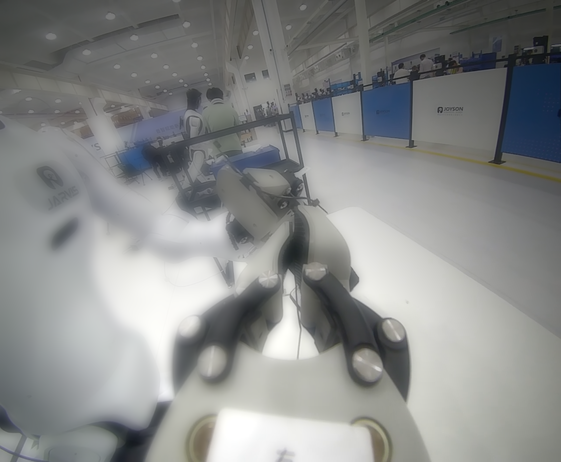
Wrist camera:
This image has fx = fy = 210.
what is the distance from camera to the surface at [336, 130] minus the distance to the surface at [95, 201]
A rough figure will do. roughly 5.2 m
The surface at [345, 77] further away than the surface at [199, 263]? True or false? true
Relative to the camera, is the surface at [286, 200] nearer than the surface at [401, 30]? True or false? true
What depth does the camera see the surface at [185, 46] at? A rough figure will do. roughly 5.5 m
